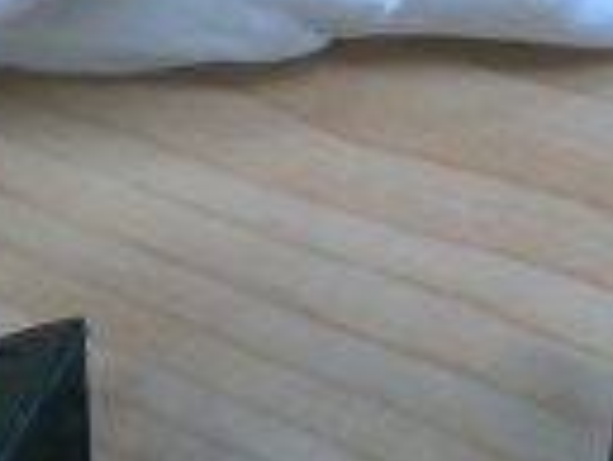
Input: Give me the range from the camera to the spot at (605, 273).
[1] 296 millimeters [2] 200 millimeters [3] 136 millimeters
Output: [3] 136 millimeters
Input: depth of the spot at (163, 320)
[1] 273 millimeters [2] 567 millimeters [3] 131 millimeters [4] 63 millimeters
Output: [3] 131 millimeters
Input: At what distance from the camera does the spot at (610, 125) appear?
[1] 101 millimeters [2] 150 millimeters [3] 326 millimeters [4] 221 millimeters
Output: [2] 150 millimeters
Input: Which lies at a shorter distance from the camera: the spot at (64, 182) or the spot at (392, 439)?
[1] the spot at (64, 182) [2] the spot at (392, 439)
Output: [2] the spot at (392, 439)
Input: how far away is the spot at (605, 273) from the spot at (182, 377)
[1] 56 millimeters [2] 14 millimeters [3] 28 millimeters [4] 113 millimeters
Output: [1] 56 millimeters
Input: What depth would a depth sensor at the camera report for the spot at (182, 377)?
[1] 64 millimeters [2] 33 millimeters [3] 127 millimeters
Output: [3] 127 millimeters
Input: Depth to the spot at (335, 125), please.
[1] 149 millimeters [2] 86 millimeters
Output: [1] 149 millimeters
